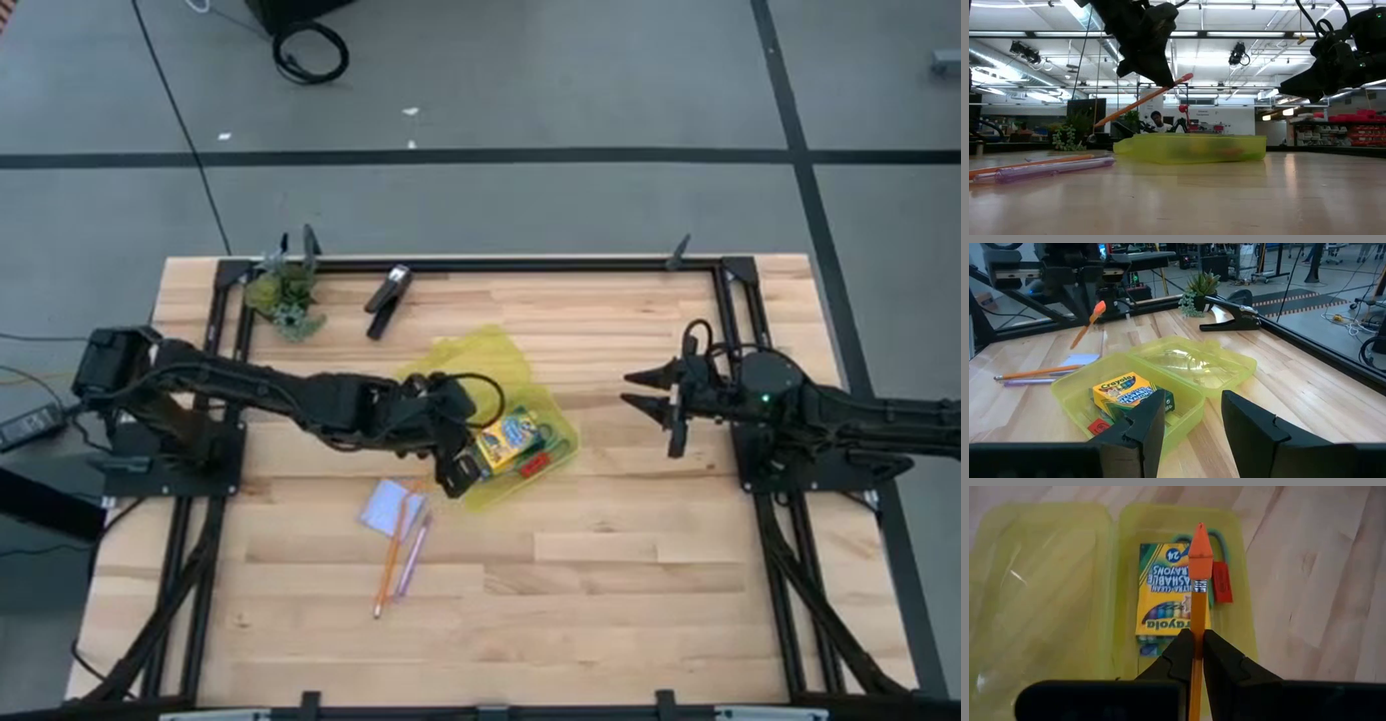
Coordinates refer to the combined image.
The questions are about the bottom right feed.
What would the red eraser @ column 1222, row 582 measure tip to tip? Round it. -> Around 5 cm.
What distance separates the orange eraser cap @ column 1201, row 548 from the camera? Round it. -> Around 9 cm.
